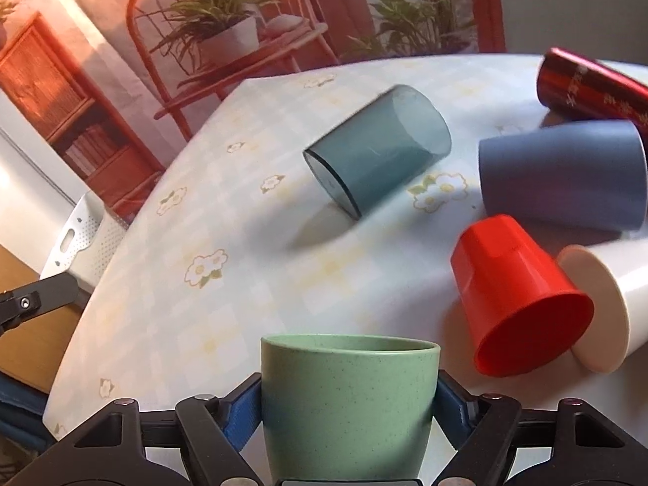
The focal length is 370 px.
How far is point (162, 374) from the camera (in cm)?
27.0
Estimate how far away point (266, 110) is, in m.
0.439
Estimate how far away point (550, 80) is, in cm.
25.6
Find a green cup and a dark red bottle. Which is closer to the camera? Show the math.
Green cup: pixel (348, 405), depth ≈ 9.7 cm
Dark red bottle: pixel (638, 120), depth ≈ 20.5 cm
Depths: 9.7 < 20.5
Closer: green cup
